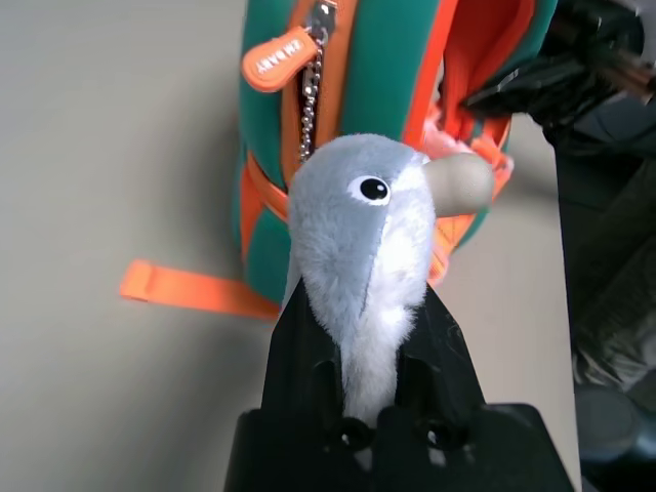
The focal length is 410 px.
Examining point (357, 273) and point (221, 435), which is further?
point (221, 435)

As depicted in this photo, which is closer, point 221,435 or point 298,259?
point 298,259

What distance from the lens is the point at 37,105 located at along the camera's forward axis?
0.994 ft

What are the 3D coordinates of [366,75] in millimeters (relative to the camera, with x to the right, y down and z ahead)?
(13, -62, 144)

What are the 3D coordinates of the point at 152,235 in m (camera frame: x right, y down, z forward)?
(-0.118, -0.008, 0.266)

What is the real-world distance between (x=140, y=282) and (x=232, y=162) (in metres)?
0.13

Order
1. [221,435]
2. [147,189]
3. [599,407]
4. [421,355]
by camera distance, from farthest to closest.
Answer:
[599,407], [147,189], [221,435], [421,355]

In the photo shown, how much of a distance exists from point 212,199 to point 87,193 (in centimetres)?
8.2

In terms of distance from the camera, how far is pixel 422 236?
93mm

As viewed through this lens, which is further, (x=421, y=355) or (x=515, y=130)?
(x=515, y=130)

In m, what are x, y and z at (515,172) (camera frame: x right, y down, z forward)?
(0.202, -0.082, 0.439)

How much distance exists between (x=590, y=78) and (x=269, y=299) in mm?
226

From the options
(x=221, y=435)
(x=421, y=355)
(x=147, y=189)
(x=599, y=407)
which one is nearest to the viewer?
(x=421, y=355)

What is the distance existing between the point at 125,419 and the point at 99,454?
18 millimetres

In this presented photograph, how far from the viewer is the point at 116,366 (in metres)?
0.21

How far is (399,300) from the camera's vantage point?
9.0 centimetres

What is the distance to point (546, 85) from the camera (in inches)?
8.53

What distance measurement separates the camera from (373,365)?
84mm

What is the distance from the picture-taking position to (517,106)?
0.729 ft

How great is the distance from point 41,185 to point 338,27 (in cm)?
23.4

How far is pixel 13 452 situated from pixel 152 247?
4.95 inches

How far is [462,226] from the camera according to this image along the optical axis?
0.791ft

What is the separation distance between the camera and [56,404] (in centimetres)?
19.4
